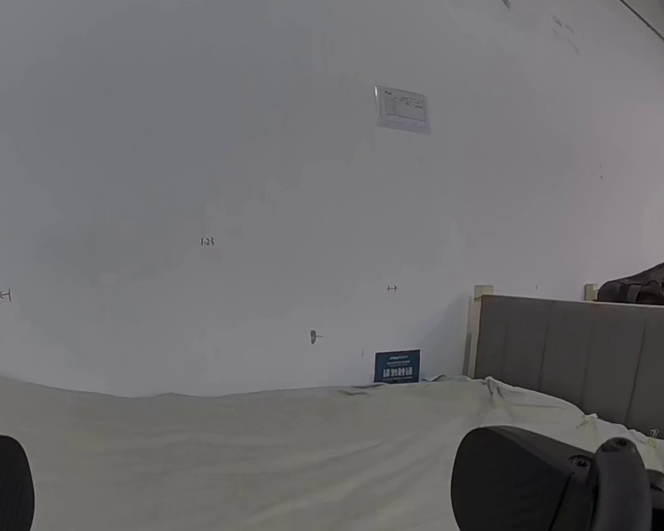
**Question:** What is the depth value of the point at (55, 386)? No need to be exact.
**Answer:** about 903 millimeters

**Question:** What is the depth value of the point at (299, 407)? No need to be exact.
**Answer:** about 976 millimeters

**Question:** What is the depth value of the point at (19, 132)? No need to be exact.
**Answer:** about 856 millimeters

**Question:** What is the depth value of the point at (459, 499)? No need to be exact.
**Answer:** about 86 millimeters

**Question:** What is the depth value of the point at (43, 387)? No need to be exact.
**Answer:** about 852 millimeters

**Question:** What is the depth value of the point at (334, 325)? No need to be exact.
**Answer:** about 1214 millimeters

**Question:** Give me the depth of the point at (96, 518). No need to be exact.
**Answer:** about 389 millimeters

